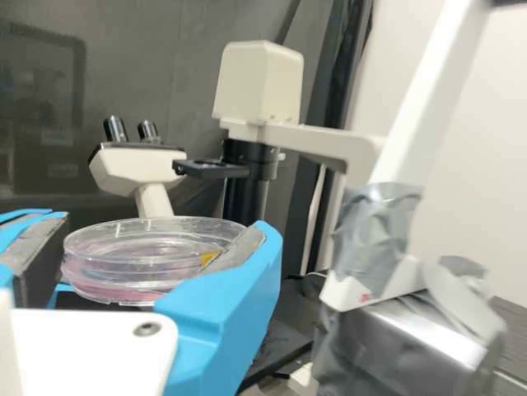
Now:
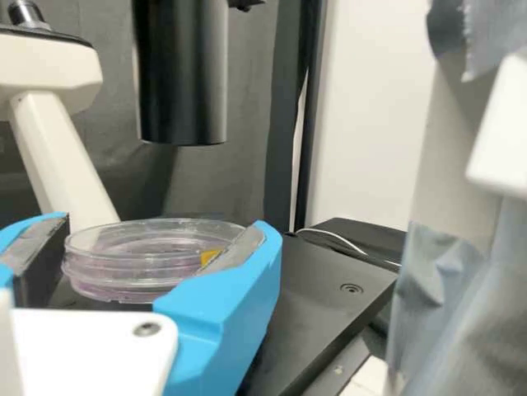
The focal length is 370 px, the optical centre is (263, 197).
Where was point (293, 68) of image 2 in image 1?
hidden
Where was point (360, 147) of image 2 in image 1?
hidden
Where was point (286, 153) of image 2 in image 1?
[306, 205]
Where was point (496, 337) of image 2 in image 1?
[333, 345]
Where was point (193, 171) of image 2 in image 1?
hidden
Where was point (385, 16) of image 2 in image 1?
[397, 109]
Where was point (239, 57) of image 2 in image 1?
hidden
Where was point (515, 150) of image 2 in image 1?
[326, 295]
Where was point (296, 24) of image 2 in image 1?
[324, 104]
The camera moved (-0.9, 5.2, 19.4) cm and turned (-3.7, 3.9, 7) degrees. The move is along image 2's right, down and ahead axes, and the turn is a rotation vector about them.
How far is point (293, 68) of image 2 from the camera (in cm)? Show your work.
In image 1: hidden, so can't triangulate
Depth ≈ 90.7 cm
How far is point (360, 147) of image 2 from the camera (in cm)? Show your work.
In image 1: hidden, so can't triangulate
Depth ≈ 88.4 cm
